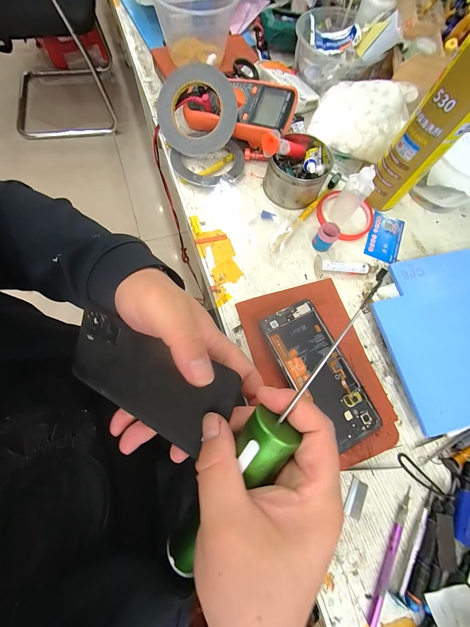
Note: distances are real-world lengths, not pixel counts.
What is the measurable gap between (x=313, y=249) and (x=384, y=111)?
0.26 metres

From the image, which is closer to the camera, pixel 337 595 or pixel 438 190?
pixel 337 595

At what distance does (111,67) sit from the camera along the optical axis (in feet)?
5.42

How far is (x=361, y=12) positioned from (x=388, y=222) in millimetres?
436

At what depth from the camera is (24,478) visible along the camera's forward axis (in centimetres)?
20.1

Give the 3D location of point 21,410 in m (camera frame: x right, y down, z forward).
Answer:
(-0.181, 0.082, 0.208)

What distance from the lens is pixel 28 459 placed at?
20.7 centimetres

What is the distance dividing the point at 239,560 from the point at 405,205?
52.6cm

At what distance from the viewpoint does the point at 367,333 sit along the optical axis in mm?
345

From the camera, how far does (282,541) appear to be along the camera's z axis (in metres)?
0.12

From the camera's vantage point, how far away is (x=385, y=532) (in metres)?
0.27

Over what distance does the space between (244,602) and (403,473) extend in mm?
266

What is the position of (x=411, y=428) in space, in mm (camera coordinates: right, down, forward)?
(223, 145, 310)

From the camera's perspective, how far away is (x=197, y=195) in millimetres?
400

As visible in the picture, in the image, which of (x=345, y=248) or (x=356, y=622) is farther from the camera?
(x=345, y=248)

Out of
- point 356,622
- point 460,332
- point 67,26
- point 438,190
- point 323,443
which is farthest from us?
point 67,26

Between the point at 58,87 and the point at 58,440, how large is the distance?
7.509ft

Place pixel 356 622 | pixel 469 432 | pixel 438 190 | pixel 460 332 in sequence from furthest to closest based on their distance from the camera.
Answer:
1. pixel 438 190
2. pixel 460 332
3. pixel 469 432
4. pixel 356 622

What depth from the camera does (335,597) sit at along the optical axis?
251mm

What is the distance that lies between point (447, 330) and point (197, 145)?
467 millimetres

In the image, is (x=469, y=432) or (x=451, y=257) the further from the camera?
(x=451, y=257)

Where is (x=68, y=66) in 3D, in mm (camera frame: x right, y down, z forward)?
(-1115, -1651, 1640)

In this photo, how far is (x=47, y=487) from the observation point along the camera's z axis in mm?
214
